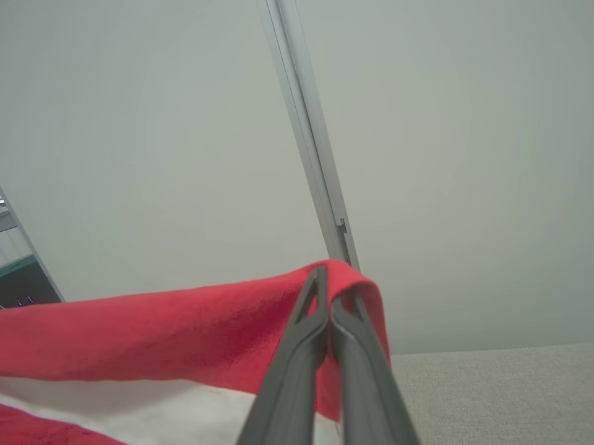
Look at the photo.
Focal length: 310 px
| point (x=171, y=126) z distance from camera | 74.2 cm |
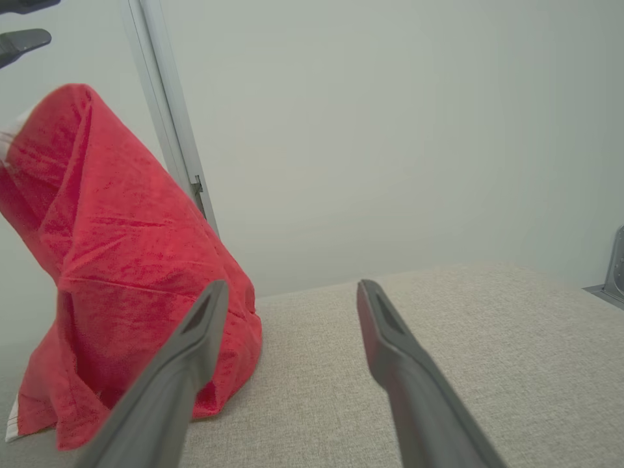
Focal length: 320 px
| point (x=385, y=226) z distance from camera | 71.9 cm |
